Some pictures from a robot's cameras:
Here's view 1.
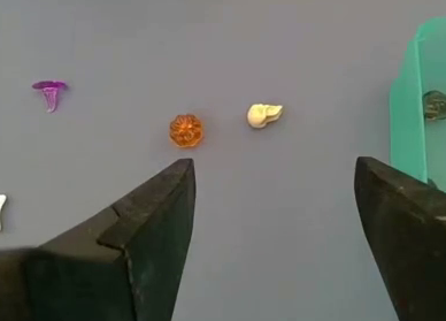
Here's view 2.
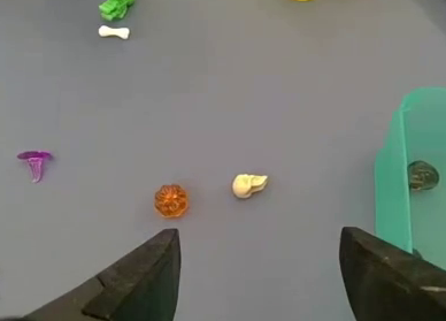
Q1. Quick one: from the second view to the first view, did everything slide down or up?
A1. up

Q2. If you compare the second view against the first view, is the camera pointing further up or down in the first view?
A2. down

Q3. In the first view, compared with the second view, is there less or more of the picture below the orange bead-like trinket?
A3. more

